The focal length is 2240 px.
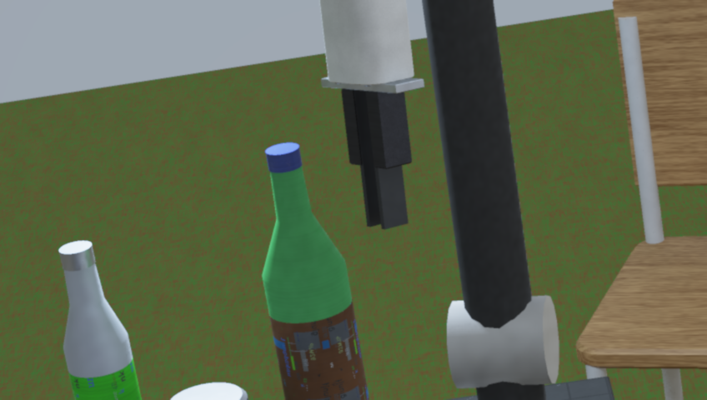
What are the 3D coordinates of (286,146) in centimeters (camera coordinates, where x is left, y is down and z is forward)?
(5.9, -4.7, 197.8)

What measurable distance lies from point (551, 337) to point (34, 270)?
3.333m

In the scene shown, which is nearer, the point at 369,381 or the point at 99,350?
the point at 99,350

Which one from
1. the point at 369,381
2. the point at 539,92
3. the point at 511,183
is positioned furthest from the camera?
the point at 539,92

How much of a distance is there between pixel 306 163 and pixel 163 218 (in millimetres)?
420

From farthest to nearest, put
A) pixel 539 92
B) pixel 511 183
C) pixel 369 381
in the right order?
pixel 539 92, pixel 369 381, pixel 511 183

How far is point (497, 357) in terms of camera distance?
1898mm

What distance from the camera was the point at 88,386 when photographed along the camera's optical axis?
6.701 feet

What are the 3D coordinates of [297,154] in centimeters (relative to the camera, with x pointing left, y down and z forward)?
(4.9, -4.0, 196.6)

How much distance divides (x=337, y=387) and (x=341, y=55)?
1.804 feet

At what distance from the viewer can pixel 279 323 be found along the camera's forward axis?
200.1cm

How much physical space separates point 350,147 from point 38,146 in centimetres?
456.6

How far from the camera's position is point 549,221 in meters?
4.906

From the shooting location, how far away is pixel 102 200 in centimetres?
552.9

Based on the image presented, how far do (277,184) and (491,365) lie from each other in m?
0.250

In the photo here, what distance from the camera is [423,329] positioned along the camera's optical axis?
445.3 cm

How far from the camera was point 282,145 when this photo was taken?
1.982 meters

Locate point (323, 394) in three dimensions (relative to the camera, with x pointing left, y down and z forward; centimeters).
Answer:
(2.7, 17.4, 201.1)

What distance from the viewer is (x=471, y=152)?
1857mm

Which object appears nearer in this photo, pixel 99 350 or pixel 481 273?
pixel 481 273

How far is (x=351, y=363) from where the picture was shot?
6.613ft

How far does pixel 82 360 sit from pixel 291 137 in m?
3.748

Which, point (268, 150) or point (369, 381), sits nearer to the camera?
point (268, 150)
